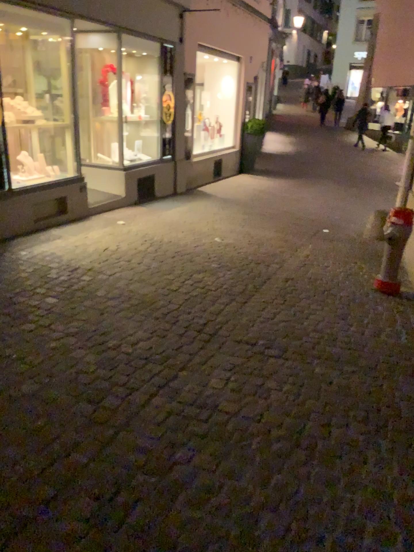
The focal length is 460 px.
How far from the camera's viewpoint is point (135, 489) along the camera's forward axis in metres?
1.78

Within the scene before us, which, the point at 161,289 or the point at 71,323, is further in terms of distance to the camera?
the point at 161,289

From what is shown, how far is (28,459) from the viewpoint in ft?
6.22

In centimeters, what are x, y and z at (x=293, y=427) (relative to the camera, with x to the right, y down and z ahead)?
(42, 75, 220)

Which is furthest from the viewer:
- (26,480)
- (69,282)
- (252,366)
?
(69,282)

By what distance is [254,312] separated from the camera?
3.61 meters

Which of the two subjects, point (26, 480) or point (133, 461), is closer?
point (26, 480)

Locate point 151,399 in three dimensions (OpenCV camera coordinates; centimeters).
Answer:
(-29, 67, 239)

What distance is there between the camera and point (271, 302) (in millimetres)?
3844

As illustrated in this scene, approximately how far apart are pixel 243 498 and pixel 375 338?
6.03ft

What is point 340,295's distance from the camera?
4.05m

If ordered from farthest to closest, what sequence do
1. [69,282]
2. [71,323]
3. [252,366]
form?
[69,282]
[71,323]
[252,366]

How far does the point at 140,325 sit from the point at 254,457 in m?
1.47

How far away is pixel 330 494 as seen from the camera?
178cm

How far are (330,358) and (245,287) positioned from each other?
4.47ft

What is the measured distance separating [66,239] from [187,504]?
3.76 m

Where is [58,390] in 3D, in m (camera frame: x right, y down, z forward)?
(-0.76, 0.62, 2.37)

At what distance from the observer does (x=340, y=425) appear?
2.23m

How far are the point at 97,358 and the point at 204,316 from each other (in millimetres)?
982

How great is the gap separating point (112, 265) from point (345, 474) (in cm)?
299

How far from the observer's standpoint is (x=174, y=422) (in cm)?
220

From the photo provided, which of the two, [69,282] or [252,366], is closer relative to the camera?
[252,366]

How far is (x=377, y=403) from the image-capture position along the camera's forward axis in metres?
2.43
